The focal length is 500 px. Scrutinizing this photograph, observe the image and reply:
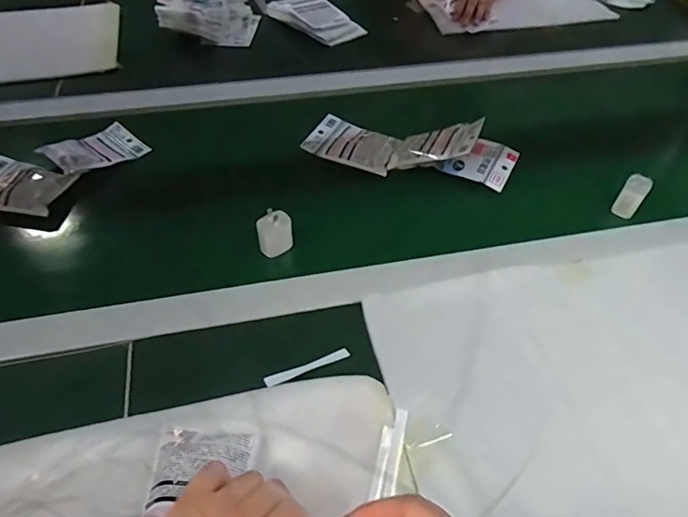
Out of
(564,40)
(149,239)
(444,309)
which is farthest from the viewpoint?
(564,40)

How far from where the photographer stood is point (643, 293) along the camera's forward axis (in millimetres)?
557

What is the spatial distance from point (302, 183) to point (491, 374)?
0.404 meters

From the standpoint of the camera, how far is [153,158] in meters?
0.736

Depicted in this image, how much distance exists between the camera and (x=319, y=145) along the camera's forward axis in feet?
2.458

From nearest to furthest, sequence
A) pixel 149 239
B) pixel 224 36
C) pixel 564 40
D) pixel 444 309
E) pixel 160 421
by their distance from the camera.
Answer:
pixel 160 421
pixel 444 309
pixel 149 239
pixel 224 36
pixel 564 40

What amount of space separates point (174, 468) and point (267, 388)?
0.106 metres

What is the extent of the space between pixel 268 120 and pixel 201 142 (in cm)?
10.8

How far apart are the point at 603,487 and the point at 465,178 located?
424mm

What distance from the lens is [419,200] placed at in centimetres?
71.0

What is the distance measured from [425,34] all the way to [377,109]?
19.0 cm

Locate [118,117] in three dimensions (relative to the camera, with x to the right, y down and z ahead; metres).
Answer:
(-0.382, -0.238, 0.840)

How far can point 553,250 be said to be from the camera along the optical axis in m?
0.629

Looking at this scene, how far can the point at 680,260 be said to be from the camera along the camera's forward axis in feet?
1.976

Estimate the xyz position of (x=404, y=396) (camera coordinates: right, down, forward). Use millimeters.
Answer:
(61, 138, 497)

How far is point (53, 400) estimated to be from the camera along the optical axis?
1.635 ft

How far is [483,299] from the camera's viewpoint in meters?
0.560

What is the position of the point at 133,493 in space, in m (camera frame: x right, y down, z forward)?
(-0.178, 0.198, 0.419)

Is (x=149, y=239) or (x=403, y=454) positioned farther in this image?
(x=149, y=239)

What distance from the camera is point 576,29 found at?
1.052m

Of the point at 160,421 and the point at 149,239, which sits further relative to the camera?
the point at 149,239

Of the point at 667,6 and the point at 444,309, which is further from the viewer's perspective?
the point at 667,6

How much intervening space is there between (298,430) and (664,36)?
1.102 meters
